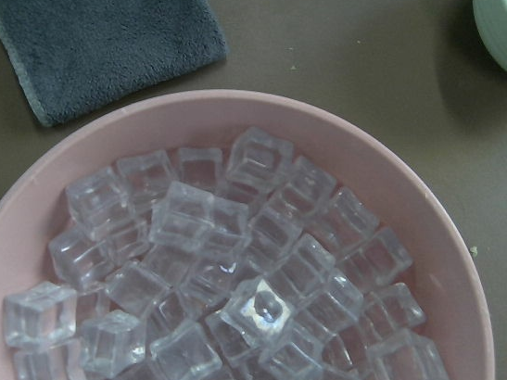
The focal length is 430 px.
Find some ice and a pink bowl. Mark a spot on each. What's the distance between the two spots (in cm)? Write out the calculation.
Ice: at (38, 314), depth ≈ 17.9 cm
Pink bowl: at (7, 260), depth ≈ 17.4 cm
Offset in the image plane ≈ 2.5 cm
Depth offset = 17.9 - 17.4 = 0.5 cm
Straight-line distance = √(offset in the image plane² + depth offset²) = √(2.5² + 0.5²) = 2.5 cm
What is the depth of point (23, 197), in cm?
16.2
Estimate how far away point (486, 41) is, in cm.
25.3
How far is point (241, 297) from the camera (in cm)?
19.8
